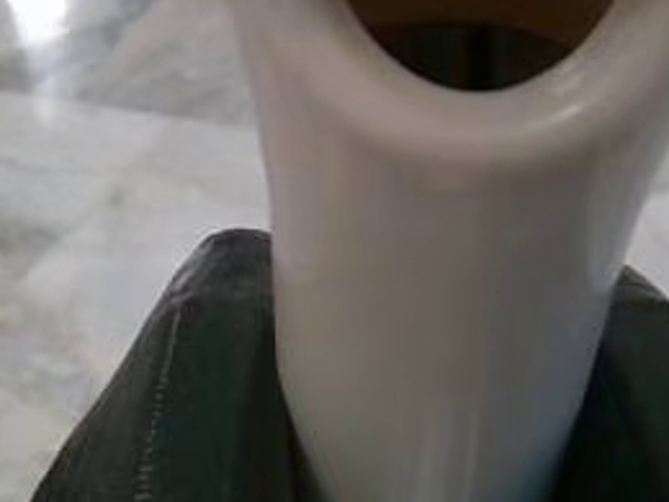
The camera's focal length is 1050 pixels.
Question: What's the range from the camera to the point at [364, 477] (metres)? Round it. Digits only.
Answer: 0.07

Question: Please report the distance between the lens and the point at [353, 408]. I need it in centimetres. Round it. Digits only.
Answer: 7

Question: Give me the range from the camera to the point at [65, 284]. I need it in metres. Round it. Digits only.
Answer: 1.05

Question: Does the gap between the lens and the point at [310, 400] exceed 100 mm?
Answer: no

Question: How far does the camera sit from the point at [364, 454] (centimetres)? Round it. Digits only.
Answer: 7

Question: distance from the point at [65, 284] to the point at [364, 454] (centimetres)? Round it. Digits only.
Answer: 101

